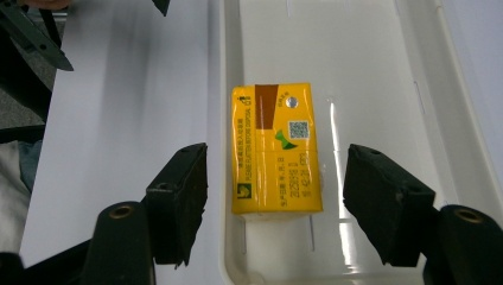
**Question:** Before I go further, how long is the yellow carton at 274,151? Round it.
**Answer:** approximately 6 centimetres

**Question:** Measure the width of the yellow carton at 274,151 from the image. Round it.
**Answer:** approximately 4 centimetres

